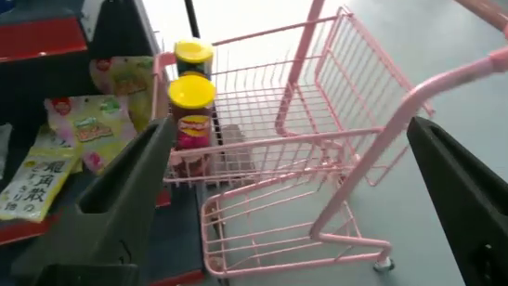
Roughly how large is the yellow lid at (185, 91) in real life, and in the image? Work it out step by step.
Actual size ≈ 6.6 cm
Edge pixels: (168, 91), (214, 91)
Size in the image = 214 - 168 = 46 px
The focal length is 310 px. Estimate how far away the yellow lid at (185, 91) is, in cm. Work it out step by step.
Distance from the camera = focal length × actual size / size in the image = 310 × 6.6 / 46 = 44.5 cm
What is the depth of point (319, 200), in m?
1.292
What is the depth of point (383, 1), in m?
2.578
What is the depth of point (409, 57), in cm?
209.8
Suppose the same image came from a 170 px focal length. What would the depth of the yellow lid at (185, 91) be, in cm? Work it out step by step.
Distance from the camera = focal length × actual size / size in the image = 170 × 6.6 / 46 = 24.4 cm
